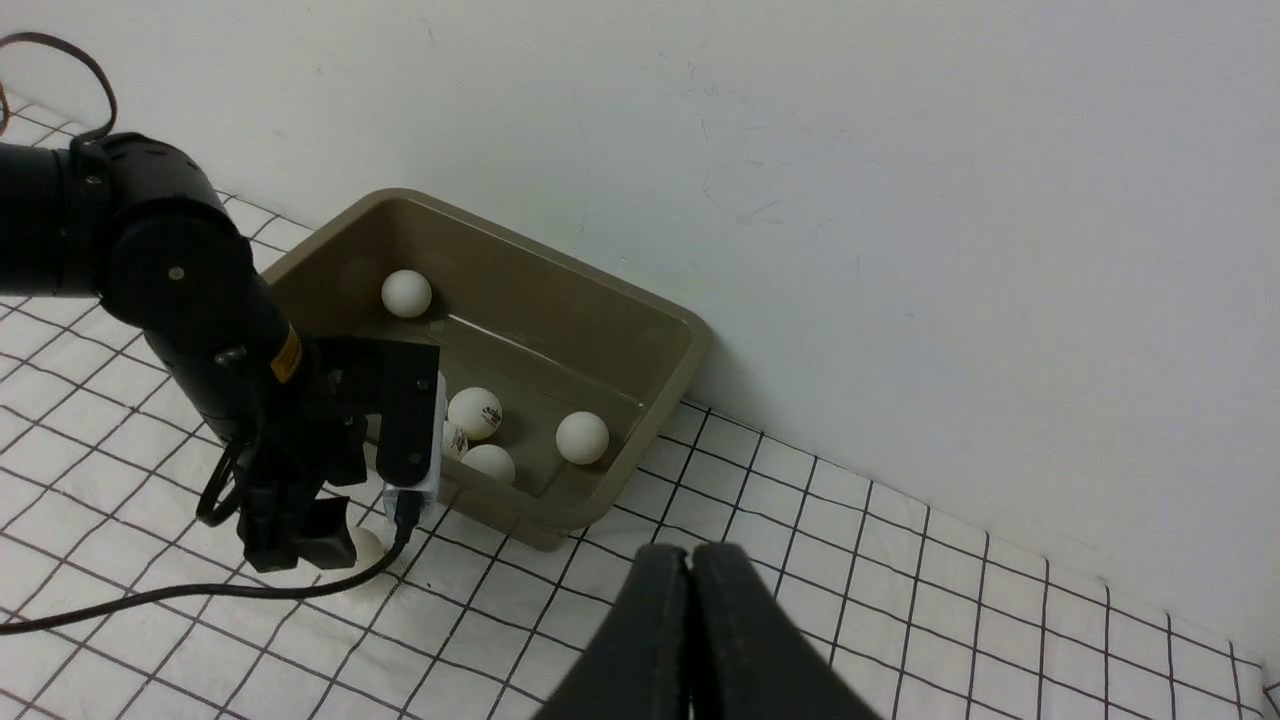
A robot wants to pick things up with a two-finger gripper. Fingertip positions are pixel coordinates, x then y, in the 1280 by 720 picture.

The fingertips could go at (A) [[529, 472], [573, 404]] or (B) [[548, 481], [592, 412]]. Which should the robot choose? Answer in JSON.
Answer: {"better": "B", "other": "slips"}

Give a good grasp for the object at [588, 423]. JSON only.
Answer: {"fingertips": [[555, 486], [612, 419]]}

